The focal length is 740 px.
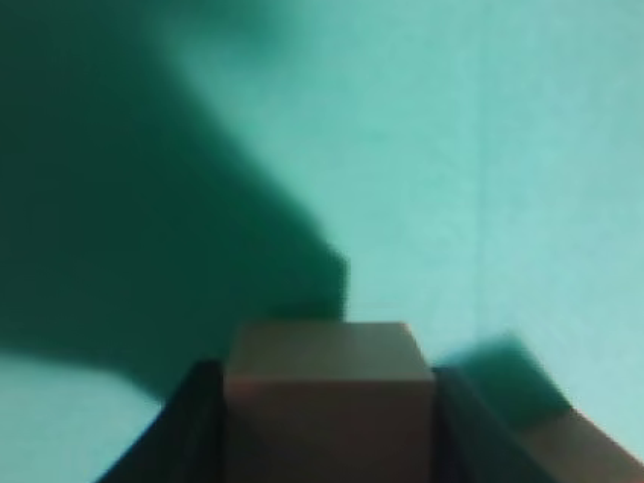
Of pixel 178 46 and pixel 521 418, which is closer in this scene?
pixel 178 46

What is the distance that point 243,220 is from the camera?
5.48 inches

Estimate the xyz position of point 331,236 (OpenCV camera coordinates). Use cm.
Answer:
(0.2, -0.1, 14.5)

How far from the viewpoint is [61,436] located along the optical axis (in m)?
0.14

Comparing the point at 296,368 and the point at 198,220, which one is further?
the point at 198,220

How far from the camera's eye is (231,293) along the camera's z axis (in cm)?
14.1

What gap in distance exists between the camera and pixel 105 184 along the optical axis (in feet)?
0.43

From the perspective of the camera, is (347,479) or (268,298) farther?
(268,298)

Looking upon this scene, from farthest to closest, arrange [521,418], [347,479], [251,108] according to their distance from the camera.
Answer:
[521,418] → [251,108] → [347,479]

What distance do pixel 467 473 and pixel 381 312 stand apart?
0.197 feet

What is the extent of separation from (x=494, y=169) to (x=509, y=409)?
0.05 meters

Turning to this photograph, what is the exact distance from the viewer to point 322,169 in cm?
14.3

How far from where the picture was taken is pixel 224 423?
10.7cm

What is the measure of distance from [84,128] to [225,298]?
0.131ft

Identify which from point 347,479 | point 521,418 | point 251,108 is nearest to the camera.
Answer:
point 347,479

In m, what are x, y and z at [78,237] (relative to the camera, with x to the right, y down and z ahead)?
(-0.043, -0.001, 0.132)

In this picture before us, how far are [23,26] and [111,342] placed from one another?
0.187 feet

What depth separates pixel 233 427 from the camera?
10.7 centimetres

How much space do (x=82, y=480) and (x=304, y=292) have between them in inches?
2.10

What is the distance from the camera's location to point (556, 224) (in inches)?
6.28

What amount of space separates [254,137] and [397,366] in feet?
0.17

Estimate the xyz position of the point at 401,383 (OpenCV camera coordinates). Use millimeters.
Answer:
(11, 20, 108)

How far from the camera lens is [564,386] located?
0.17m
